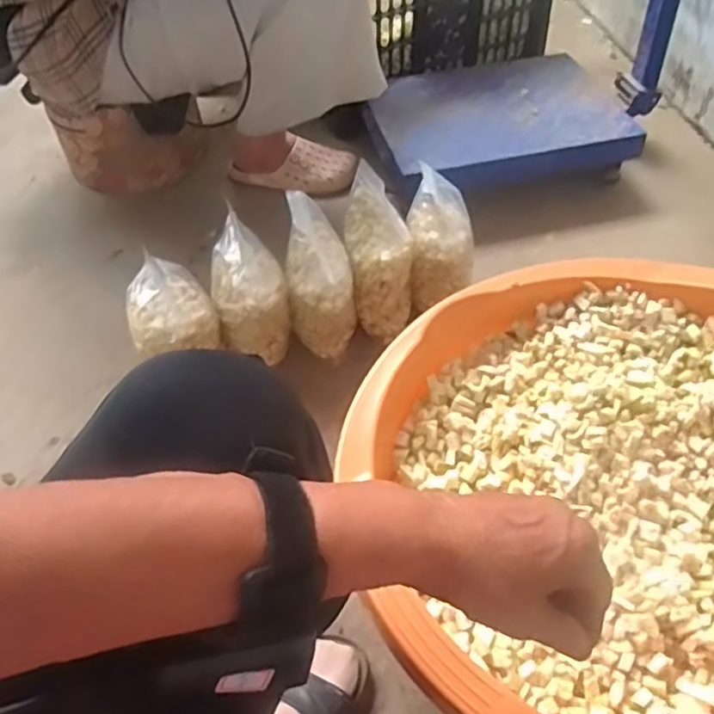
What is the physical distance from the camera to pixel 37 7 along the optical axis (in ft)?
3.000

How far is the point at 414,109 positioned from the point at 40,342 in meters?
0.705

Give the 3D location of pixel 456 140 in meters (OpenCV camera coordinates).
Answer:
(0.157, -0.341, 1.064)

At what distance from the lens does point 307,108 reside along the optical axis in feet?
3.452

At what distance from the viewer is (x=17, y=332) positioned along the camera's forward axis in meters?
0.993

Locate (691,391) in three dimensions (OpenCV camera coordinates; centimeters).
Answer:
(33.6, 3.5, 67.9)

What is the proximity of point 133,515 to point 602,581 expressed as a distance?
23.2 centimetres

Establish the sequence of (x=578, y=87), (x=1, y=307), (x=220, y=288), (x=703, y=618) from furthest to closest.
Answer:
(x=578, y=87) → (x=1, y=307) → (x=220, y=288) → (x=703, y=618)

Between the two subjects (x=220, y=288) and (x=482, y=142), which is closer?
(x=220, y=288)

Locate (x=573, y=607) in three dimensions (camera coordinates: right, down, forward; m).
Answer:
(0.109, 0.127, 0.341)

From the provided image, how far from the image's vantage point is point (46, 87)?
1.006 m

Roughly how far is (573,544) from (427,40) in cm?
115.4

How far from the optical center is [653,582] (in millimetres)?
576

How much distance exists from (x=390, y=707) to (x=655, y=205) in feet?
2.911

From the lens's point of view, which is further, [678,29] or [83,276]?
[678,29]

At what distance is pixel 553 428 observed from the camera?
0.655m

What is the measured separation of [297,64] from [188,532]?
2.824 feet

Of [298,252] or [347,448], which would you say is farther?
[298,252]

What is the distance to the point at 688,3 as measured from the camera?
1198mm

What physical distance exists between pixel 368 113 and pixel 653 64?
1.567 ft

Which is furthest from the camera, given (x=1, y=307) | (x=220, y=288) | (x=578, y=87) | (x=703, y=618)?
(x=578, y=87)

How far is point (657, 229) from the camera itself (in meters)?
1.094

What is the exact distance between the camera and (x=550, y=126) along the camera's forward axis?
108.8 centimetres
